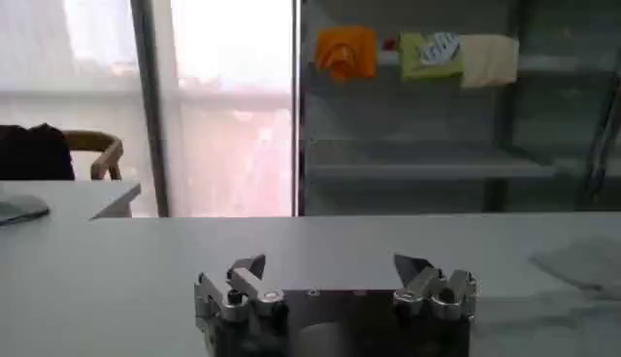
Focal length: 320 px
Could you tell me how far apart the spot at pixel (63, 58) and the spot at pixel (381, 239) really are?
1.74 m
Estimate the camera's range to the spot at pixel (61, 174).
1.36 m
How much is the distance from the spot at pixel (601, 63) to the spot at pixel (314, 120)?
0.97 m
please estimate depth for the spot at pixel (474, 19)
1.33 m
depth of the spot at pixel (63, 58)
1.48 m
